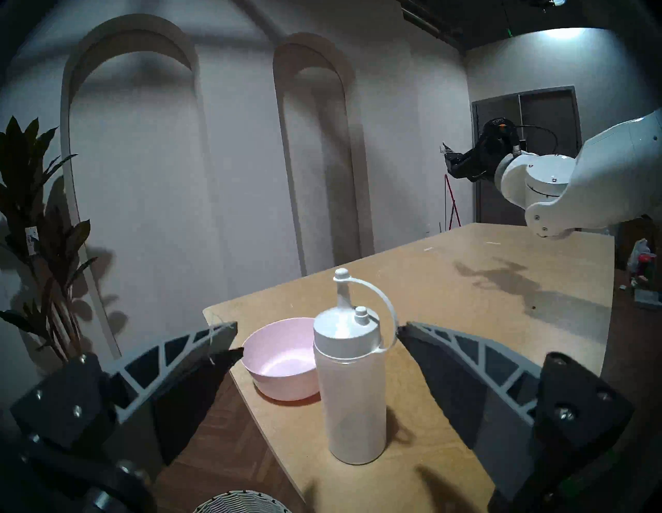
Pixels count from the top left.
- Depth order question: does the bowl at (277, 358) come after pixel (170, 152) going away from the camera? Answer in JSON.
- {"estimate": false}
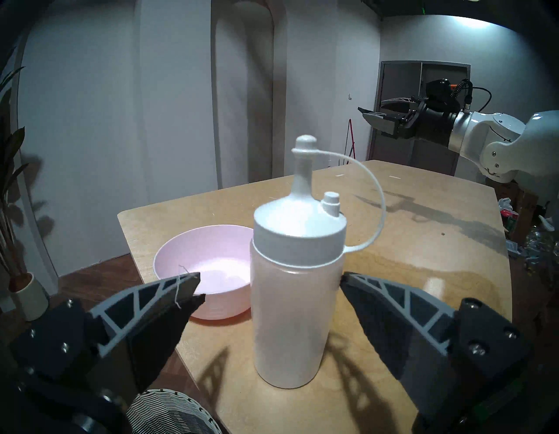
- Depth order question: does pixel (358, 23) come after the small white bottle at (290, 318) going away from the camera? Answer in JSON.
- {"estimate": true}
